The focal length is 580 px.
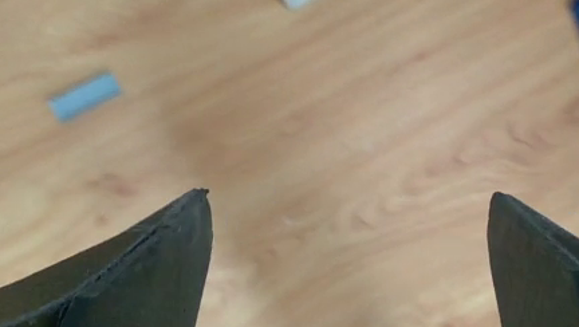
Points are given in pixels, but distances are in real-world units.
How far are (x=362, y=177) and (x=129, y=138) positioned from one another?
0.134m

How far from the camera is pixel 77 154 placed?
0.326m

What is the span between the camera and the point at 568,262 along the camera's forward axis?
0.306ft

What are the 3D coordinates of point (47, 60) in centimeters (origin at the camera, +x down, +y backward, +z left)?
(-5.4, -31.6, 12.6)

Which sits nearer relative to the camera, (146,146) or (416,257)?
(146,146)

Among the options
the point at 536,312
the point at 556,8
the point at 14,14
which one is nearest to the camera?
the point at 536,312

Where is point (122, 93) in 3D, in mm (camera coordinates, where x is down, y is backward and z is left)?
(-38, -324, 89)

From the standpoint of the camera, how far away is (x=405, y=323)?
366 mm

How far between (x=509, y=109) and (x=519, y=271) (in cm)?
25.8

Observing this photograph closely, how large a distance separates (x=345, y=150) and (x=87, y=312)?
26.8 centimetres

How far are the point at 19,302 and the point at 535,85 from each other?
0.337 meters

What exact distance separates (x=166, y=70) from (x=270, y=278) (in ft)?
0.439

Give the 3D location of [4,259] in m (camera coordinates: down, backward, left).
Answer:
(0.051, -0.331, 0.151)

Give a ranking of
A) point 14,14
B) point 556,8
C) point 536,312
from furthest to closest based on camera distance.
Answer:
point 556,8 → point 14,14 → point 536,312

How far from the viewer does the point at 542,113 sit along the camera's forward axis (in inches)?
13.97

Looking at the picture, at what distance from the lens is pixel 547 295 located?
0.100 metres

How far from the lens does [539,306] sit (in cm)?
10.5

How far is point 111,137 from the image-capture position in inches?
12.87

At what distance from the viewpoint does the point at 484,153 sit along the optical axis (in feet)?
1.163

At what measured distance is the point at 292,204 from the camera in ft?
1.132

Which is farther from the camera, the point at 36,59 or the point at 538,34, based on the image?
the point at 538,34

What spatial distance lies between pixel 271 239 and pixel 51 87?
0.477 feet

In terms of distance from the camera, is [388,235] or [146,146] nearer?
[146,146]
